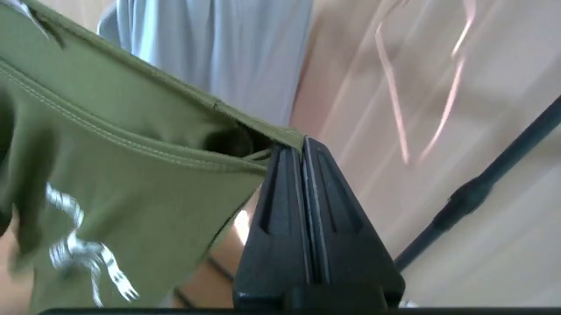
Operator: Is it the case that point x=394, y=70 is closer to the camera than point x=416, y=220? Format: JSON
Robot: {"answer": true}
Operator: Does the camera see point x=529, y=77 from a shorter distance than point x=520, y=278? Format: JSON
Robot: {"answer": true}
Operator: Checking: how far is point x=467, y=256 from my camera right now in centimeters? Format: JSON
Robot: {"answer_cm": 78.2}
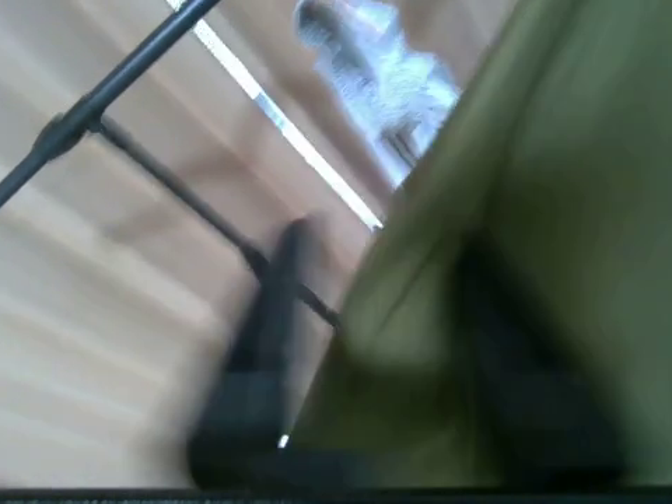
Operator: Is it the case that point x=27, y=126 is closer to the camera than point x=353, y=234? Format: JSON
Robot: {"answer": true}
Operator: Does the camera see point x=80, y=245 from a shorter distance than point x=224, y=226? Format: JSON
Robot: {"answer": false}
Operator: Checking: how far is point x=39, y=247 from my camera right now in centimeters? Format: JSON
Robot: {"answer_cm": 87.9}
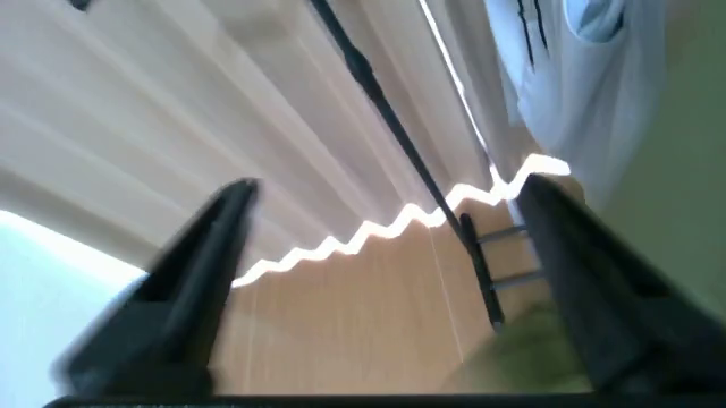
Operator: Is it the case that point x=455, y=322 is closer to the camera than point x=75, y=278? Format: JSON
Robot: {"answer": true}
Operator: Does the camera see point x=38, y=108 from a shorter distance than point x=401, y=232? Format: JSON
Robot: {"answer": true}
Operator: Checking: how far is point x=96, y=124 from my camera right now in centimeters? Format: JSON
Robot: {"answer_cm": 100.1}
